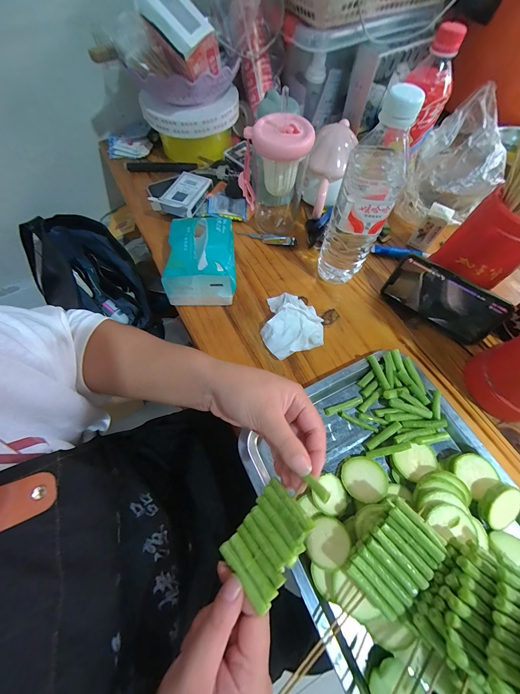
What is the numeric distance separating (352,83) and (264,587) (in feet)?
2.435

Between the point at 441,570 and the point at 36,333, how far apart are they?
1.378ft

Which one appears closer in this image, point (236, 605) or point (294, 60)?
point (236, 605)

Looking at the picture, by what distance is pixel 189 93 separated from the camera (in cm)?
43.1

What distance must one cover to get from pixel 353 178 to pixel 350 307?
17.4 centimetres

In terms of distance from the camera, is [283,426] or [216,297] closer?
[283,426]

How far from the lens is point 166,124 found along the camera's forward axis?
46.7 cm

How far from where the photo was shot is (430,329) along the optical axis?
38.5 cm

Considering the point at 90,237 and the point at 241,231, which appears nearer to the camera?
the point at 241,231

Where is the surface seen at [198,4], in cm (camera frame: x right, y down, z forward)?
(-11.1, -62.2, 48.0)

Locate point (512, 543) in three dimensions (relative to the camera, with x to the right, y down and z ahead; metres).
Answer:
(0.253, 0.196, 0.265)

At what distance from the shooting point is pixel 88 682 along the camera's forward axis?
0.555 feet

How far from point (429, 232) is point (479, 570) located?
1.410ft

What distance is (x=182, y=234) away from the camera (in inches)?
14.42

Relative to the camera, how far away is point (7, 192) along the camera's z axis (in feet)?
2.189

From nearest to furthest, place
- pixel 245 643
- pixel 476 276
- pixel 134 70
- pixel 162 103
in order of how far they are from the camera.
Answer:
pixel 245 643, pixel 476 276, pixel 134 70, pixel 162 103

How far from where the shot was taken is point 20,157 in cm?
62.7

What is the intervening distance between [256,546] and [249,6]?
28.76 inches

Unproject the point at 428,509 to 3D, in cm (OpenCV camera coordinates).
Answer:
(16.7, 16.1, 26.2)

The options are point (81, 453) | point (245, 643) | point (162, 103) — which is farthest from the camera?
point (162, 103)

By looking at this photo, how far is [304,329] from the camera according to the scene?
1.194 ft

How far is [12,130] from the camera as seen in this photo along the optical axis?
57.7cm

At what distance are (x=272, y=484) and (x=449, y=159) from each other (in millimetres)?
540
